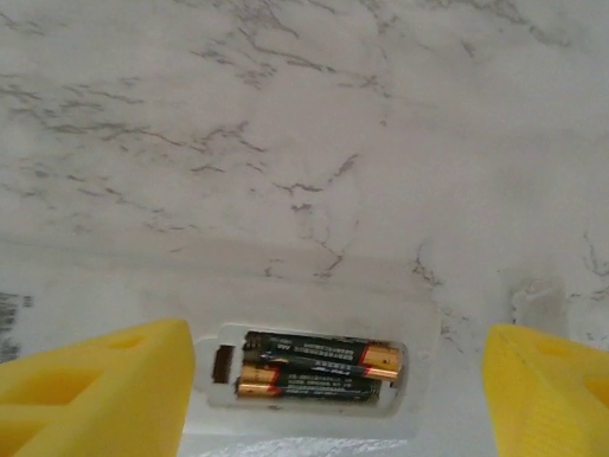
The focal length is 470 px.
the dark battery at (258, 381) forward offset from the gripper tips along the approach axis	26mm.
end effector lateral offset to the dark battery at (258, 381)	Left: 24mm.
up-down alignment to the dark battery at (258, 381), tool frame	Down: 42mm.
